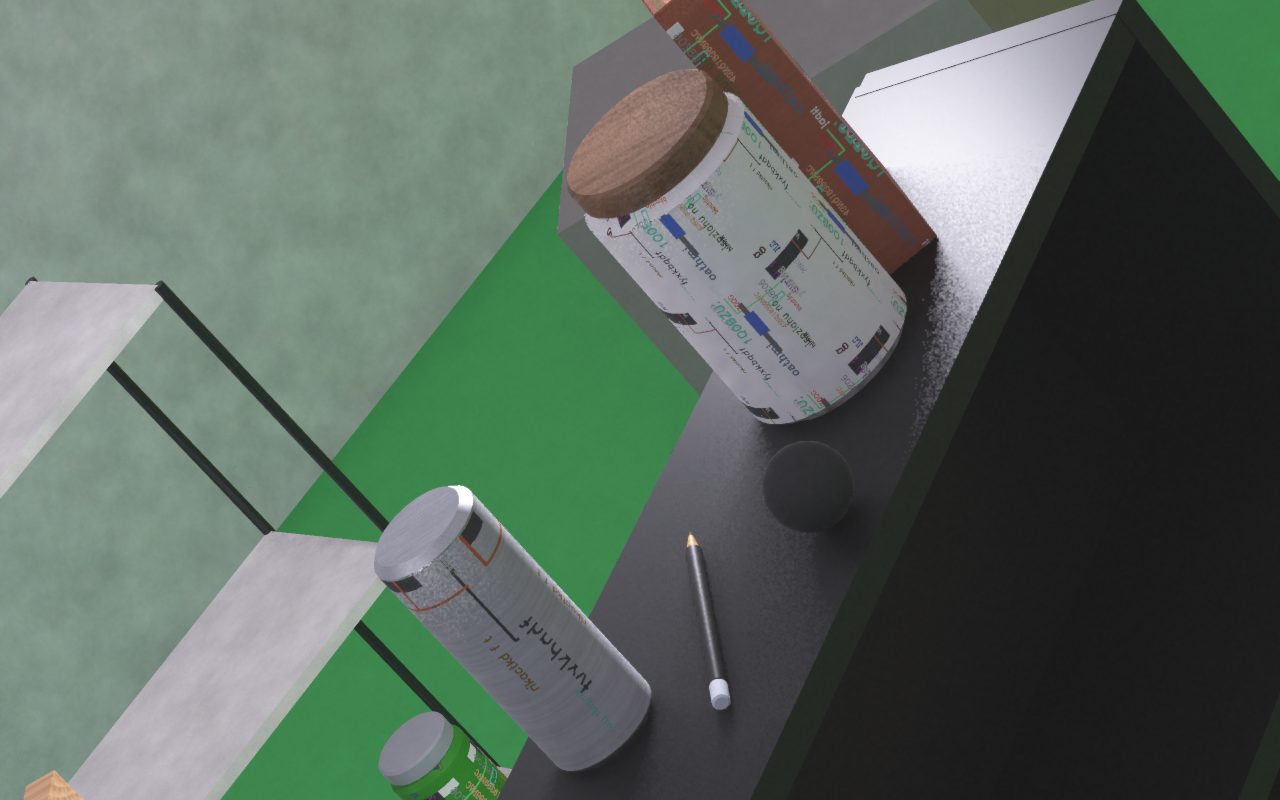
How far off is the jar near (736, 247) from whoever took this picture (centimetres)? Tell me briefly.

Approximately 227 centimetres.

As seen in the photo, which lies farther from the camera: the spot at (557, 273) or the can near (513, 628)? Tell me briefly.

the spot at (557, 273)

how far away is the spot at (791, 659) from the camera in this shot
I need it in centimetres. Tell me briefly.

219 centimetres, roughly.

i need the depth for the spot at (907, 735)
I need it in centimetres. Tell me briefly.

Close to 247 centimetres.

